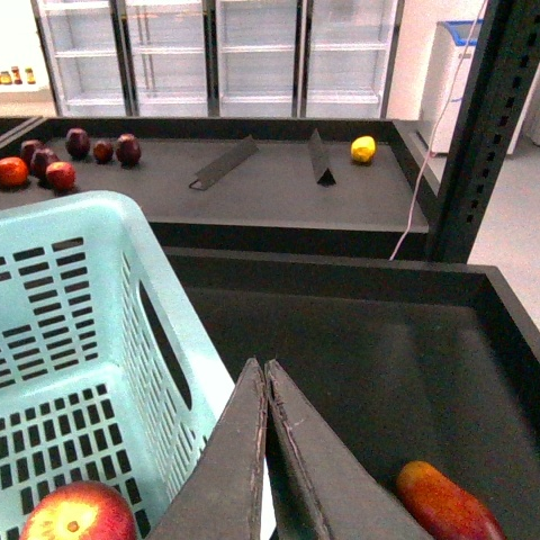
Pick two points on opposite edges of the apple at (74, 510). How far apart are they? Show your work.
Real size ≈ 6.6 cm
Endpoints: (33, 510), (131, 510)
Size in pixels = 131 - 33 = 98 px
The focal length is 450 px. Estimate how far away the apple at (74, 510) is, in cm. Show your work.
Distance = focal length · real size / size in pixels = 450 · 6.6 / 98 = 30.3 cm
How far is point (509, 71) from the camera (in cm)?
59.3
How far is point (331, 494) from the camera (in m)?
0.062
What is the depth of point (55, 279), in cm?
37.1
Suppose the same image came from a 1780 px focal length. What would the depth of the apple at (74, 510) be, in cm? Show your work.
Distance = focal length · real size / size in pixels = 1780 · 6.6 / 98 = 119.9 cm
